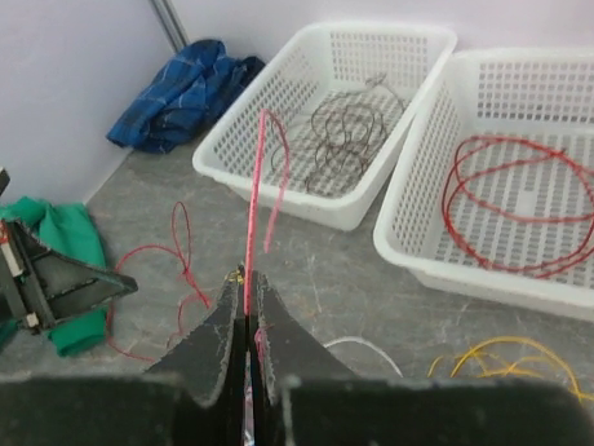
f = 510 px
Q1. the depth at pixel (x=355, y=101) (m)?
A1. 0.828 metres from the camera.

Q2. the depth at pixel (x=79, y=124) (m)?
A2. 0.887 metres from the camera.

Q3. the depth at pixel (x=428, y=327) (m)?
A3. 0.570 metres from the camera.

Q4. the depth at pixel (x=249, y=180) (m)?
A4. 0.636 metres from the camera.

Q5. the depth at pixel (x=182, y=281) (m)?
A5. 0.698 metres from the camera.

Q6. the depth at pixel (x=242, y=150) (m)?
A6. 0.753 metres from the camera.

